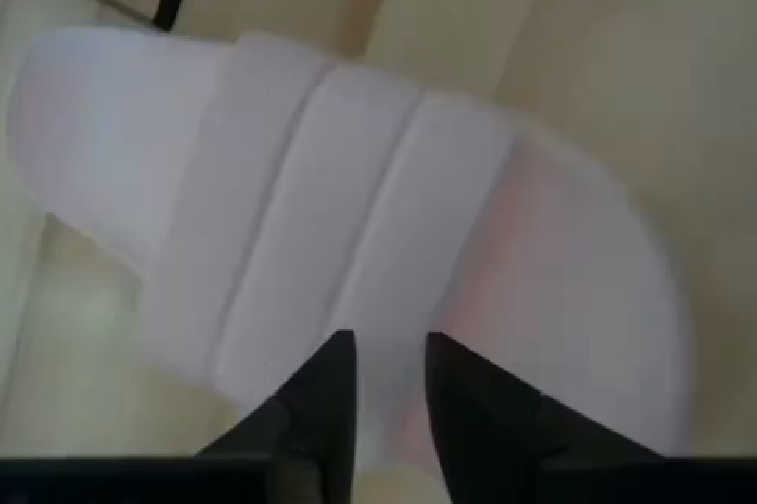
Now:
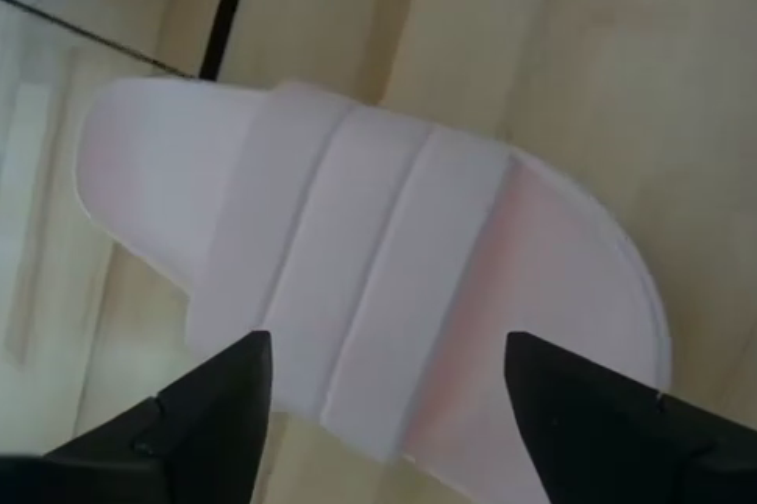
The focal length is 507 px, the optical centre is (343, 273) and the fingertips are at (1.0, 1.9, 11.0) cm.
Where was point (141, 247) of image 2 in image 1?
[83, 222]
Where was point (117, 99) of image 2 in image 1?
[56, 48]
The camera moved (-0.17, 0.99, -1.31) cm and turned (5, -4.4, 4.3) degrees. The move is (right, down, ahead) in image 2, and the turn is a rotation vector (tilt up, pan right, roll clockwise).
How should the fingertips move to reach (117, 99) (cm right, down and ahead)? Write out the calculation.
In image 1: (56, 48)
Lens distortion: too large to triangulate
Estimated depth ≈ 23.9 cm
Right of the camera = (x − centre x) × depth ÷ focal length = (117 − 343) × 23.9 ÷ 507 = -10.7 cm
Down from the camera = (y − centre y) × depth ÷ focal length = (99 − 273) × 23.9 ÷ 507 = -8.2 cm
From the fingertips = (right, down, depth) − fingertips = (-10.7, -8.2, 23.9) − (1.0, 1.9, 11.0) = (-11.7, -10.1, 12.9) cm
Would the fingertips close on that exact spot? no
